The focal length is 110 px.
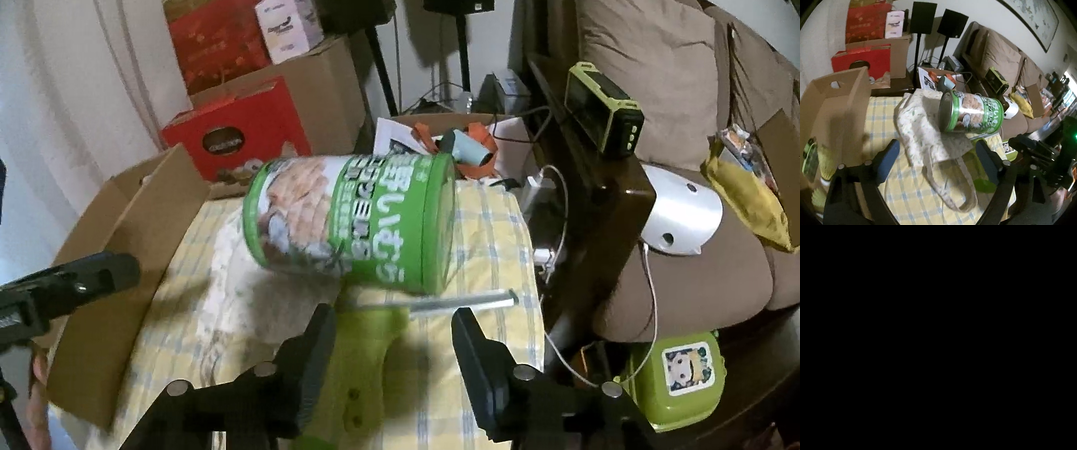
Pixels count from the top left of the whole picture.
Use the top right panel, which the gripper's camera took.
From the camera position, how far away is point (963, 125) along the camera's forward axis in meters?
0.214

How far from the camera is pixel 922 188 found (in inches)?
6.64

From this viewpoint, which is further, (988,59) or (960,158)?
(988,59)

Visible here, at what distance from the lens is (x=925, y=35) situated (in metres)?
0.759

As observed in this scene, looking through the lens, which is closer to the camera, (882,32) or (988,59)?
(882,32)

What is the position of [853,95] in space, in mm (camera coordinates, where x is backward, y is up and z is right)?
(-151, 31, -157)

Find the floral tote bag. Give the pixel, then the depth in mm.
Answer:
(924,131), 223 mm

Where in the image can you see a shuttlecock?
(826, 163)

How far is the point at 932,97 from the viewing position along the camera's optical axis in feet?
1.069

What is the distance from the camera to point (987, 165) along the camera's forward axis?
3.20 inches

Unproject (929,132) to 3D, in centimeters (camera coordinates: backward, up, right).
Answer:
(-22.6, -4.4, -1.8)

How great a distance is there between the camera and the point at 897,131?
23.6cm

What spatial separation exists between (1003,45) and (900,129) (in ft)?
3.311

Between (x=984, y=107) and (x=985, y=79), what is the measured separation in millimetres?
430

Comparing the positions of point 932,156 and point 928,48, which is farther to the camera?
point 928,48

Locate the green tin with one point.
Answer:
(971, 114)

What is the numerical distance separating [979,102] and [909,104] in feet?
0.536

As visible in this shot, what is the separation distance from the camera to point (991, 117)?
0.222 metres

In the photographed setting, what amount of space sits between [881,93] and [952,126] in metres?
0.481

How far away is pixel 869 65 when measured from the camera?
0.397 meters
